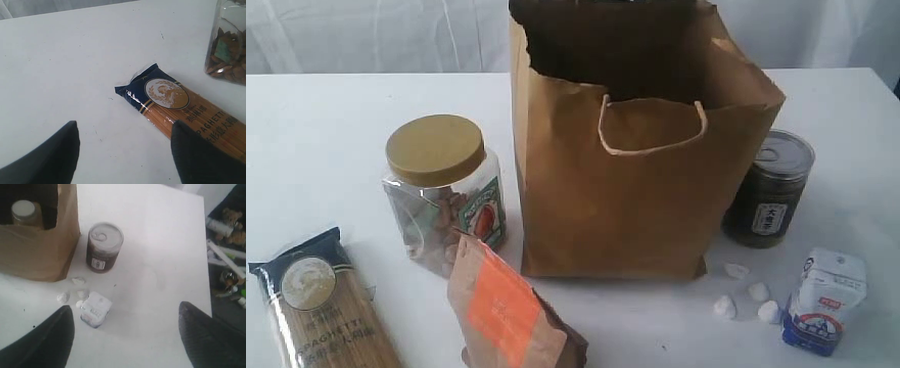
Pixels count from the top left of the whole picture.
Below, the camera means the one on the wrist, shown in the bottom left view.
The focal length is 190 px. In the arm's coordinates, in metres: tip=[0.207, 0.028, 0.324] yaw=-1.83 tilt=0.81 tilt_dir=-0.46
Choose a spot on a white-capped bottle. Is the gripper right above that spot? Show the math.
White-capped bottle: at (26, 212)
Where the gripper would land: (88, 345)
Offset right in the image: about -0.132 m
Offset up in the image: about 0.200 m
Image right, in the arm's axes = (cos(yaw), sin(yaw)) = (cos(-1.83), sin(-1.83)) = (-0.256, -0.967)
Image up, in the arm's axes = (-sin(yaw), cos(yaw)) = (0.967, -0.256)
Move = offset right * image right + offset up * image up = -0.132 * (-0.256, -0.967) + 0.200 * (0.967, -0.256) = (0.227, 0.076) m
Target = tip + move = (0.207, 0.028) + (0.227, 0.076) = (0.434, 0.104) m
Length of the move = sqrt(0.227^2 + 0.076^2) = 0.239 m
Lined up (within 0.02 m)? 0.239 >= 0.02, so no
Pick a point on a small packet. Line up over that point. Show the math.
Small packet: at (95, 308)
Where the gripper would land: (88, 345)
Offset right in the image: about 0.000 m
Offset up in the image: about 0.056 m
Image right, in the arm's axes = (cos(yaw), sin(yaw)) = (cos(-1.83), sin(-1.83)) = (-0.256, -0.967)
Image up, in the arm's axes = (-sin(yaw), cos(yaw)) = (0.967, -0.256)
Move = offset right * image right + offset up * image up = 0.000 * (-0.256, -0.967) + 0.056 * (0.967, -0.256) = (0.054, -0.014) m
Target = tip + move = (0.207, 0.028) + (0.054, -0.014) = (0.261, 0.014) m
Length of the move = sqrt(0.054^2 + (-0.014)^2) = 0.056 m
Lined up already (within 0.02 m)? 0.056 >= 0.02, so no
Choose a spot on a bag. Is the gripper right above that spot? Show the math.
Bag: at (42, 249)
Where the gripper would land: (88, 345)
Offset right in the image: about -0.088 m
Offset up in the image: about 0.118 m
Image right, in the arm's axes = (cos(yaw), sin(yaw)) = (cos(-1.83), sin(-1.83)) = (-0.256, -0.967)
Image up, in the arm's axes = (-sin(yaw), cos(yaw)) = (0.967, -0.256)
Move = offset right * image right + offset up * image up = -0.088 * (-0.256, -0.967) + 0.118 * (0.967, -0.256) = (0.137, 0.055) m
Target = tip + move = (0.207, 0.028) + (0.137, 0.055) = (0.344, 0.083) m
Length of the move = sqrt(0.137^2 + 0.055^2) = 0.148 m
Lined up (within 0.02 m)? 0.148 >= 0.02, so no
